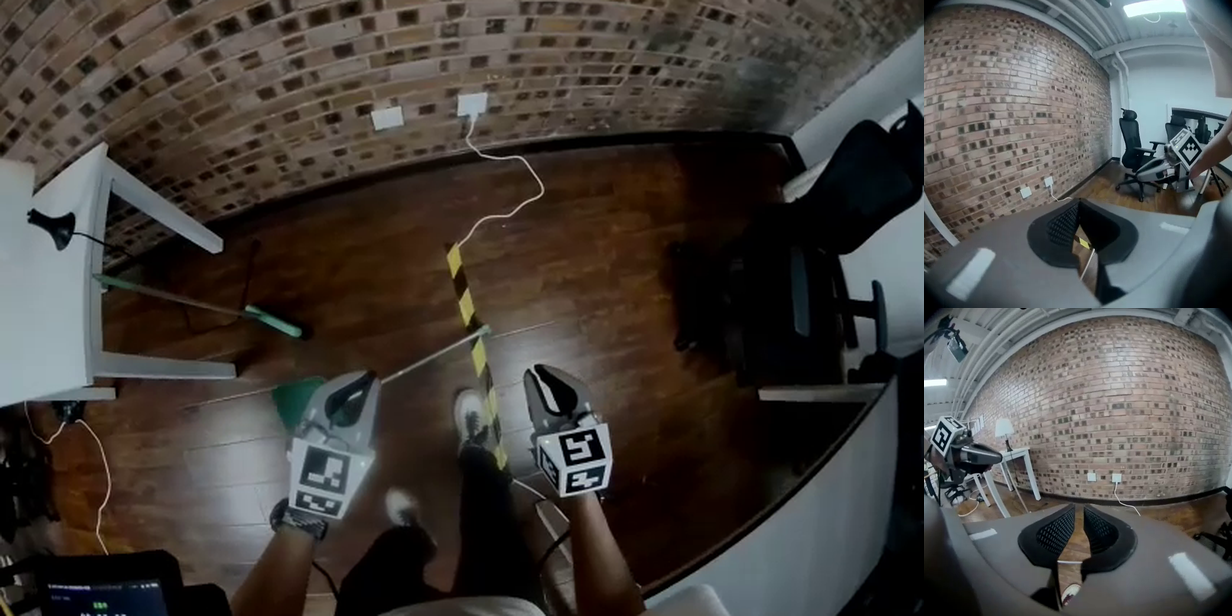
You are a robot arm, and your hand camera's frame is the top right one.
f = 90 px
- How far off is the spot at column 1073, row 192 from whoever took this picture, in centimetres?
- about 126.6cm
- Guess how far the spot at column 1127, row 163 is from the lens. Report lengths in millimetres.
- about 1125mm
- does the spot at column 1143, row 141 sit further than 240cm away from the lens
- no
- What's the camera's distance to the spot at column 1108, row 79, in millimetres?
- about 1893mm
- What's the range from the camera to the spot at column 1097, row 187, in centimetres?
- about 137.6cm
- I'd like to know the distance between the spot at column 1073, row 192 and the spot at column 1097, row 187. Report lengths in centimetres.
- about 37.6cm
